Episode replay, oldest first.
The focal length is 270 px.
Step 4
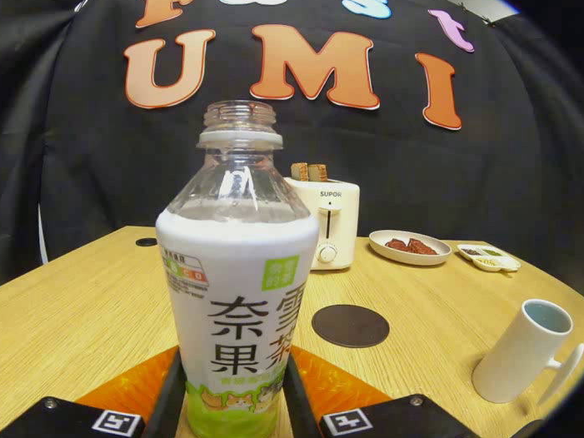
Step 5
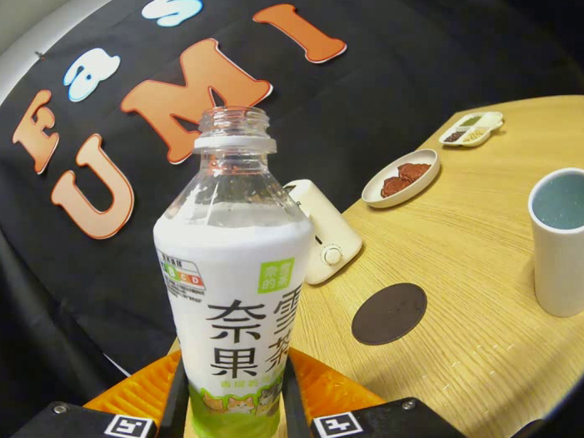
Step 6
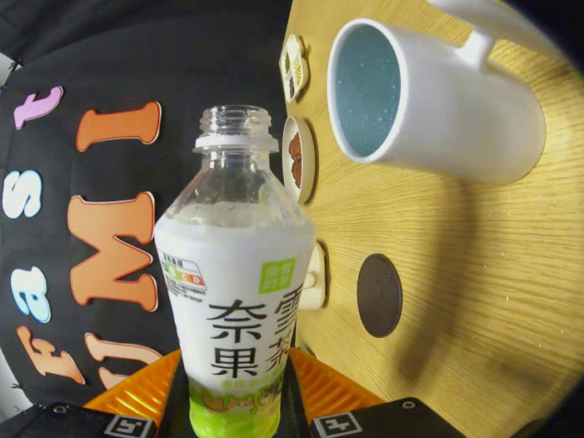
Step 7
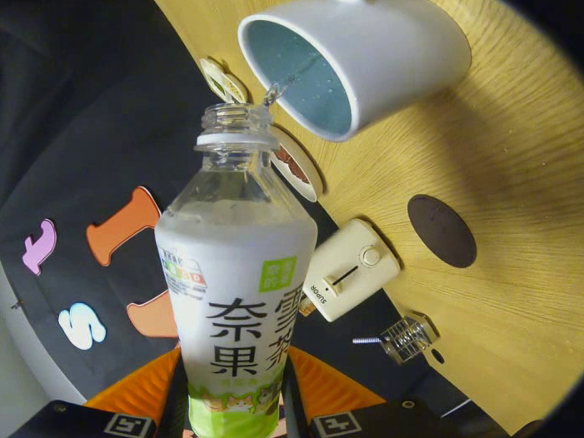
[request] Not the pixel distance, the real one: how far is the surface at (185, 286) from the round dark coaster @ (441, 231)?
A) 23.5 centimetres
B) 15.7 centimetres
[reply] A)
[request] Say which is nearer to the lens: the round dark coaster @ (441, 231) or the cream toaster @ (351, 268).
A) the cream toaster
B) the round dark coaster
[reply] B)
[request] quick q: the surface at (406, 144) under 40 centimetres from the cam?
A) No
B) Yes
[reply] B)
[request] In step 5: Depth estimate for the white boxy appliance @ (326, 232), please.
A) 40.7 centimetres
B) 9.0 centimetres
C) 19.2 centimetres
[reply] A)
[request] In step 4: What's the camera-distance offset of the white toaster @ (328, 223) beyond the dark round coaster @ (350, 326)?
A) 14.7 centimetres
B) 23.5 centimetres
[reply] A)
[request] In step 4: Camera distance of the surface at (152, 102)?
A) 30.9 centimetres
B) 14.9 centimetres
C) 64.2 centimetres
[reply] C)
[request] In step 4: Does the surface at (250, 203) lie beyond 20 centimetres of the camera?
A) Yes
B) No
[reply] B)
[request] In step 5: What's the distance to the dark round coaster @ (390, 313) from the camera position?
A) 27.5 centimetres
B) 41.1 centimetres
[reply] A)
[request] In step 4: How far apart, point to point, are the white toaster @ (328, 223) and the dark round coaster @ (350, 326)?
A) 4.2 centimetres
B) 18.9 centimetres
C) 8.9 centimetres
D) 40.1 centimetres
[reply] B)
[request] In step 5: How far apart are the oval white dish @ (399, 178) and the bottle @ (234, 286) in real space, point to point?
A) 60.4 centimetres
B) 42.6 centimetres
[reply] A)
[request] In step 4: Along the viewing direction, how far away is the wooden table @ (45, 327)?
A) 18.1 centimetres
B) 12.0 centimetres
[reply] A)
